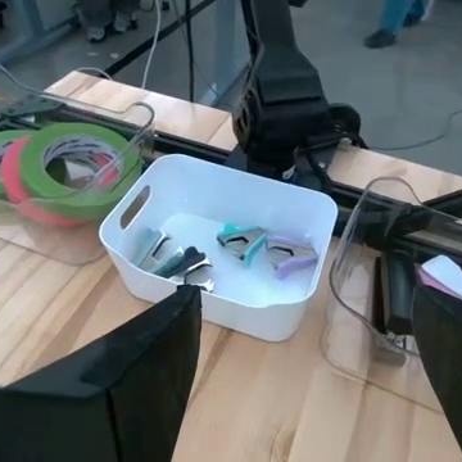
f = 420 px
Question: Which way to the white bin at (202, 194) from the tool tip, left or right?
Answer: left

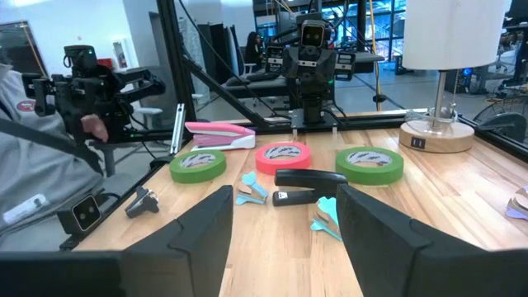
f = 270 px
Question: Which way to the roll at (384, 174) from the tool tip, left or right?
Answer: right

